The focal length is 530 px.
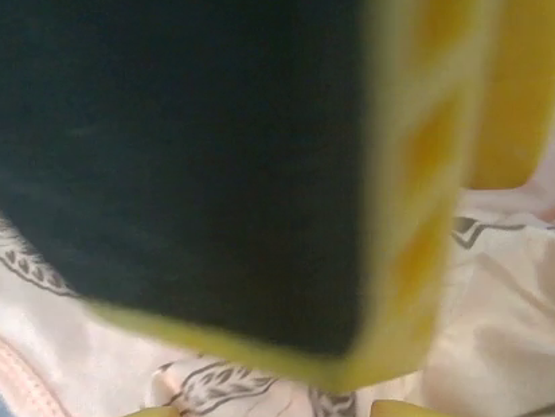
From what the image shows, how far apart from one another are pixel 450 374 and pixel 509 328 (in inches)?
0.63

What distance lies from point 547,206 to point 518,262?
0.064m

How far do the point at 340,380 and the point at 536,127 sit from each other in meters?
0.067

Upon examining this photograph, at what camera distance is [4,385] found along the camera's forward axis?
6.23 inches

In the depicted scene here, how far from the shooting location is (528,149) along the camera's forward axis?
0.092 meters

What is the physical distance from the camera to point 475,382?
10.6cm

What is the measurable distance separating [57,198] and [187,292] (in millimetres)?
12

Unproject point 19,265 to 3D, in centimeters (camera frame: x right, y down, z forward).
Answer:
(-8.8, 2.0, 17.7)

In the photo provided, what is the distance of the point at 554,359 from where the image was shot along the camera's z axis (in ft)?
0.339

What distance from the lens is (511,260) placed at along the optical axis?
0.386 ft

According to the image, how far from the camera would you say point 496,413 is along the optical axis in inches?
3.99

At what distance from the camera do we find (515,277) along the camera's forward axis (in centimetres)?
11.7

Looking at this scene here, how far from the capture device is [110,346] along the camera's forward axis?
16.3 cm

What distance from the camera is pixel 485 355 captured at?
109 mm

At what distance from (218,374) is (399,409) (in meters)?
0.051

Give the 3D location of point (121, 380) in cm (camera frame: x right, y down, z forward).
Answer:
(-4.8, 5.3, 15.9)

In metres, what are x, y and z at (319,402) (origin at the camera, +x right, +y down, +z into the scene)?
(0.009, 0.042, 0.111)
